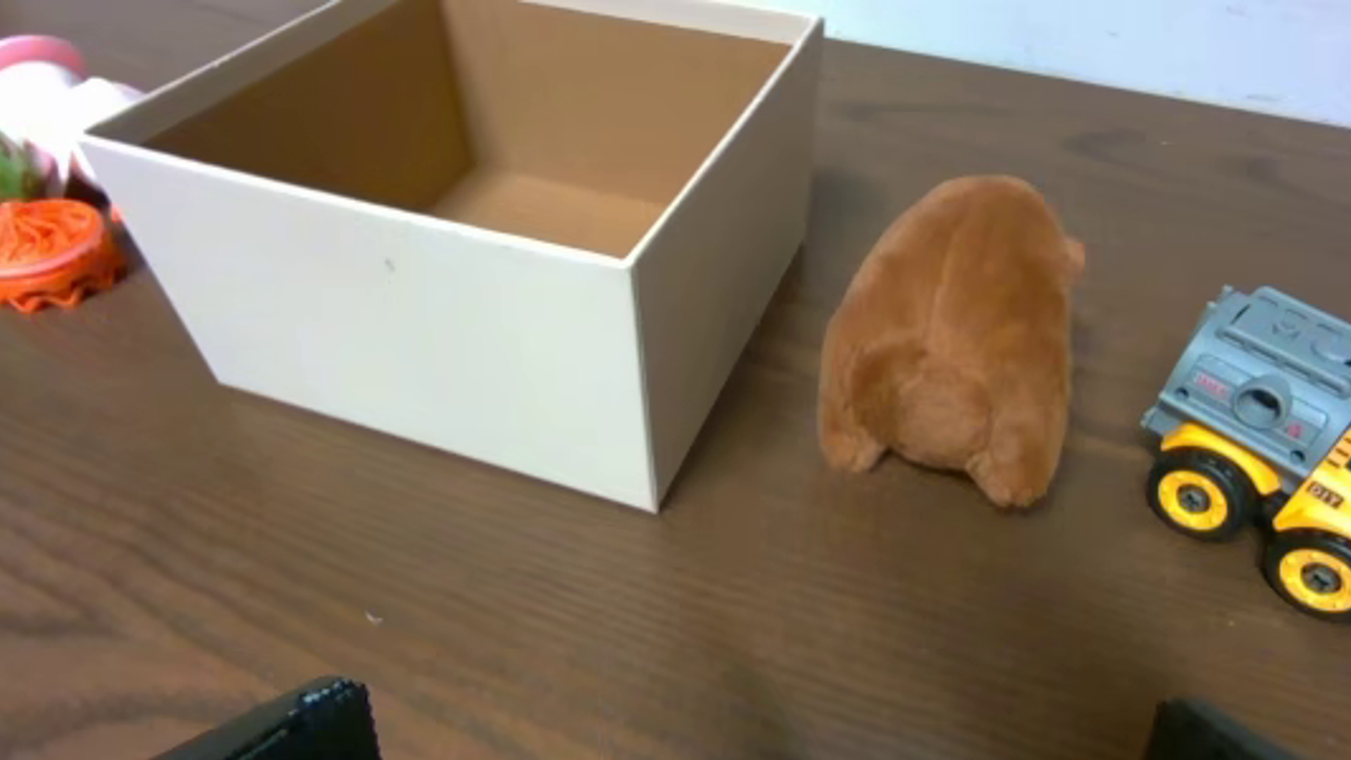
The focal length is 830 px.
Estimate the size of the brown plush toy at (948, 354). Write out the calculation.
True size ≈ 9.7 cm
Edges: (935, 467), (969, 177)
Size in the image = √((969 − 935)² + (467 − 177)²) = 292 px
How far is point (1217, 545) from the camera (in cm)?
28.3
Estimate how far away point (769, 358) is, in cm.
34.3
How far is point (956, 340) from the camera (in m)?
0.250
